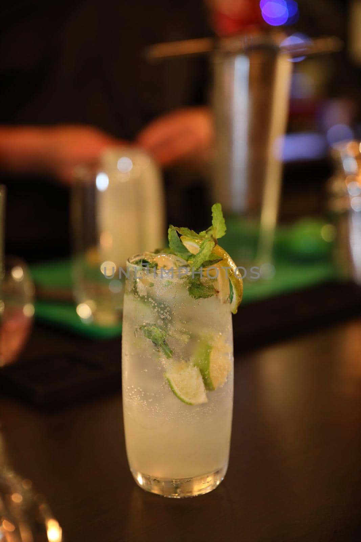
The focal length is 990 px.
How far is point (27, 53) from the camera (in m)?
1.327
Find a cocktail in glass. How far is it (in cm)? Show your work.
Location: (176, 374)
Endpoints: (172, 254), (181, 495)
Size in pixels = √((181 − 172)² + (495 − 254)²) = 241 px
True size ≈ 13.9 cm
Depth = focal length × true size / size in pixels = 990 × 13.9 / 241 = 57.1 cm
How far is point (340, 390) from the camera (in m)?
0.720
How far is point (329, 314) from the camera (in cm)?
87.2
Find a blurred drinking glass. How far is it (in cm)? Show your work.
Location: (112, 227)
Endpoints: (91, 321), (130, 149)
Size in pixels = √((130 − 91)² + (321 − 149)²) = 176 px
True size ≈ 16.2 cm
Depth = focal length × true size / size in pixels = 990 × 16.2 / 176 = 91.1 cm
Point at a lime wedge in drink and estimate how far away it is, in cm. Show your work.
Location: (223, 272)
Endpoints: (184, 235), (241, 299)
Size in pixels = √((241 − 184)² + (299 − 235)²) = 86 px
True size ≈ 5.0 cm
Depth = focal length × true size / size in pixels = 990 × 5.0 / 86 = 57.6 cm
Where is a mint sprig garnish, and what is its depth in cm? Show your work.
Location: (201, 236)
Endpoints: (176, 255), (224, 221)
Size in pixels = √((224 − 176)² + (255 − 221)²) = 59 px
True size ≈ 3.4 cm
Depth = focal length × true size / size in pixels = 990 × 3.4 / 59 = 57.1 cm
